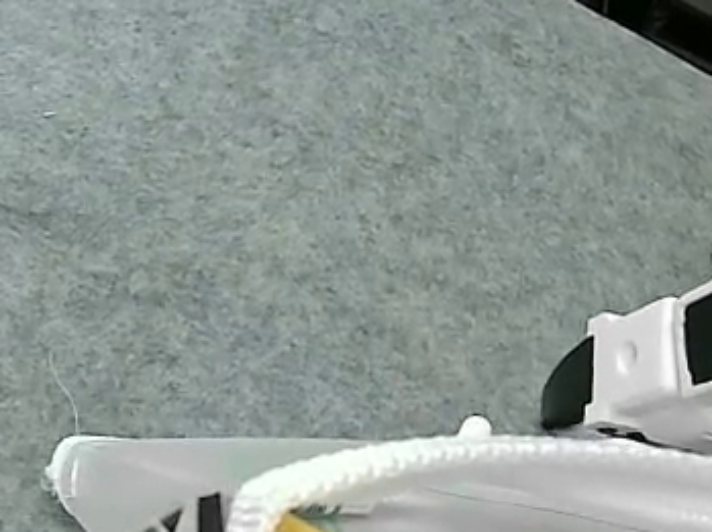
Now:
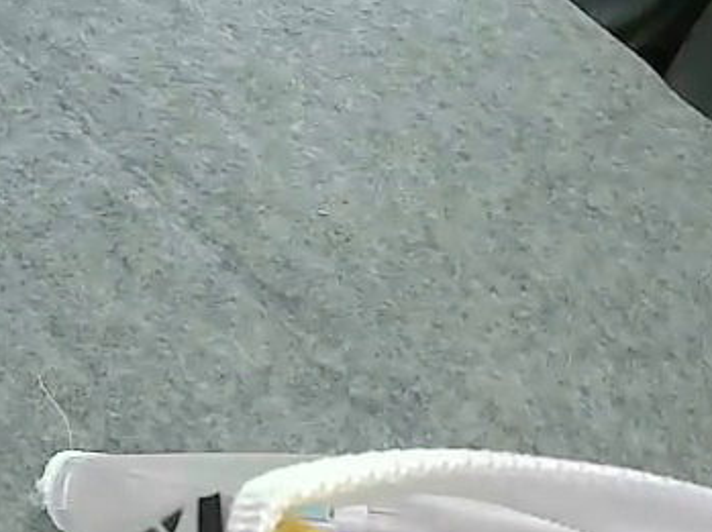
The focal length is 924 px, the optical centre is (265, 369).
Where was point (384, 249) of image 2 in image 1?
[125, 136]
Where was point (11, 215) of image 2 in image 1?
out of view
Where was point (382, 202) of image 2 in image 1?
[109, 87]
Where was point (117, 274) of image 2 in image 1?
out of view
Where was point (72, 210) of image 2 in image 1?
out of view
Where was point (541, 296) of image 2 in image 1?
[297, 140]
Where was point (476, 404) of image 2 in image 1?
[262, 268]
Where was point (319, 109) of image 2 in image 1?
[11, 3]
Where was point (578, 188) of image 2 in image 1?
[304, 19]
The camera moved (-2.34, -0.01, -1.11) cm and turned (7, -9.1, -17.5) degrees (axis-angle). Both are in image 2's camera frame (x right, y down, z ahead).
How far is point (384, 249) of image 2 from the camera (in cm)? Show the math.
Same point in image 1: (125, 136)
Lens distortion: small
With the camera's turn undone = (125, 136) rotated by (-7, 9.1, 17.5) degrees = (330, 244)
Shift in x = 330 - 384 = -54 px
Pixels from centre = 330 - 265 = 65 px
Depth = (focal length × move right - pixels from centre × move ahead) / shift = (924 × (-2.34) - 65 × (-1.11)) / (-54) = (-2162.16 - (-72.15)) / (-54) = -2090.01 / (-54) = 38.7 cm
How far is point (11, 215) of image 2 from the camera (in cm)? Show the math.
Same point in image 1: out of view, so can't triangulate
Depth ≈ 34.7 cm
